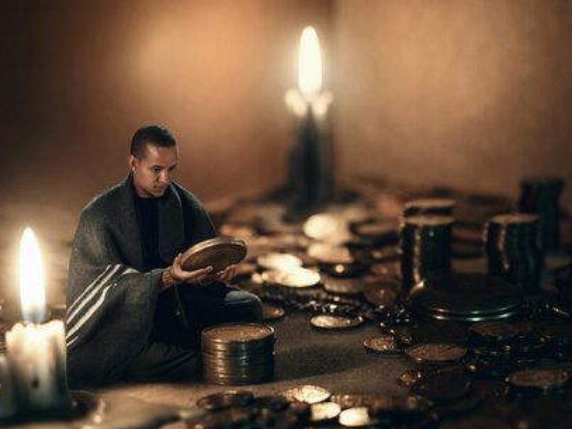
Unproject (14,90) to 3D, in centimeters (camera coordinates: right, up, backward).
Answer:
(-175, 80, -641)

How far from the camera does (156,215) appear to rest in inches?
173

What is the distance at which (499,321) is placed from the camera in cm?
487

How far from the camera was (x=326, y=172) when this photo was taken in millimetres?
7812

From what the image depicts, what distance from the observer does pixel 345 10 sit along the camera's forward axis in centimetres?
883

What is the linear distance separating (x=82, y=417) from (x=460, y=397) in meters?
1.49

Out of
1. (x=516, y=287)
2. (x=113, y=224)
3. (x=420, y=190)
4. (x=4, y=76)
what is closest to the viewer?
(x=113, y=224)

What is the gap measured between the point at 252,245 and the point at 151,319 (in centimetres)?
235

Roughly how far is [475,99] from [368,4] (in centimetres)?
135

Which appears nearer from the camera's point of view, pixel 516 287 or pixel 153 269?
pixel 153 269

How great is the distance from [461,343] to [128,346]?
60.4 inches

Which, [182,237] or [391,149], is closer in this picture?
[182,237]

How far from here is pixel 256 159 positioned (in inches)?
327

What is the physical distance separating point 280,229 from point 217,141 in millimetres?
1286

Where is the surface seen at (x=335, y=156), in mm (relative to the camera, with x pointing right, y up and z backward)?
(457, 535, -9102)

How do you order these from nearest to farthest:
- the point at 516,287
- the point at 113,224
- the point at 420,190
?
the point at 113,224 < the point at 516,287 < the point at 420,190

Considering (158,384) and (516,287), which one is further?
(516,287)

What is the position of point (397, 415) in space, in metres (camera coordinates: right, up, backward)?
(0.43, -0.78, -3.78)

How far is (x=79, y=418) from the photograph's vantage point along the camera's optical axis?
379cm

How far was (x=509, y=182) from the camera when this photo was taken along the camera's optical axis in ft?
26.1

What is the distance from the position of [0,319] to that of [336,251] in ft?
7.04

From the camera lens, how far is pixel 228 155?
7980 mm

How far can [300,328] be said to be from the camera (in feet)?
16.6
